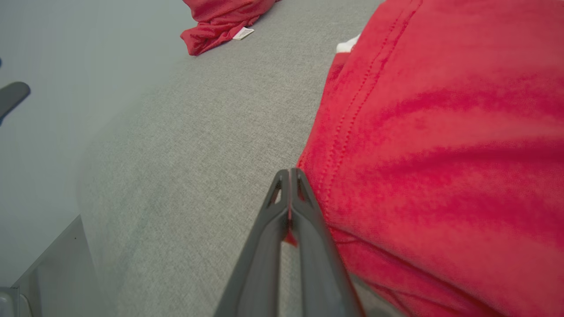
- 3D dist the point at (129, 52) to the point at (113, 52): 4.6 cm.
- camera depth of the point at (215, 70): 28.5 cm.
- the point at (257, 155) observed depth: 16.5 cm.
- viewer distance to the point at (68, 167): 67.3 cm.
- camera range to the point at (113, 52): 64.5 cm.
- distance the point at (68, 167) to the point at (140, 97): 57.3 cm.
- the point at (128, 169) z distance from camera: 24.2 cm.
